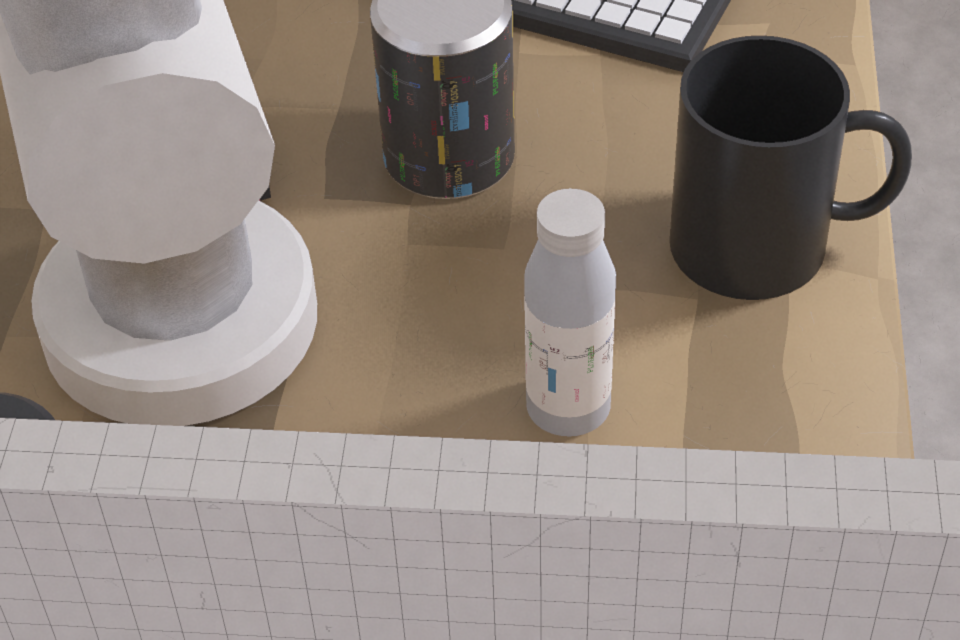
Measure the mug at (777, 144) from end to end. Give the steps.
True size ≈ 13.2 cm
Endpoints: (671, 251), (845, 77)
Size in pixels = √((845 − 671)² + (251 − 77)²) = 246 px
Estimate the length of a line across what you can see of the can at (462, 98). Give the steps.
True size ≈ 7.2 cm
Endpoints: (378, 100), (513, 97)
Size in pixels = √((513 − 378)² + (100 − 97)²) = 135 px
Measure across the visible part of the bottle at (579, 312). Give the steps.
True size ≈ 4.1 cm
Endpoints: (525, 312), (614, 312)
Size in pixels = 614 − 525 = 89 px
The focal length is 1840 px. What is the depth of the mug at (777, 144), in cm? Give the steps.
Depth = focal length × true size ÷ size in pixels = 1840 × 13.2 ÷ 246 = 98.7 cm
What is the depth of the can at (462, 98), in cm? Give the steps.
Depth = focal length × true size ÷ size in pixels = 1840 × 7.2 ÷ 135 = 98.1 cm
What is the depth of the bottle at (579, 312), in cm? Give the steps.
Depth = focal length × true size ÷ size in pixels = 1840 × 4.1 ÷ 89 = 84.8 cm
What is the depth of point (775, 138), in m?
0.977
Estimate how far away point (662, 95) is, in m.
1.066
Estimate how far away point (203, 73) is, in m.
0.774
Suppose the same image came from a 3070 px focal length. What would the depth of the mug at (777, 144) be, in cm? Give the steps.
Depth = focal length × true size ÷ size in pixels = 3070 × 13.2 ÷ 246 = 164.7 cm
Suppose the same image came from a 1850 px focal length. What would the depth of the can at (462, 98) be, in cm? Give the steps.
Depth = focal length × true size ÷ size in pixels = 1850 × 7.2 ÷ 135 = 98.7 cm
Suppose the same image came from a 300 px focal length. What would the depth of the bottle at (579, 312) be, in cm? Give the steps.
Depth = focal length × true size ÷ size in pixels = 300 × 4.1 ÷ 89 = 13.8 cm
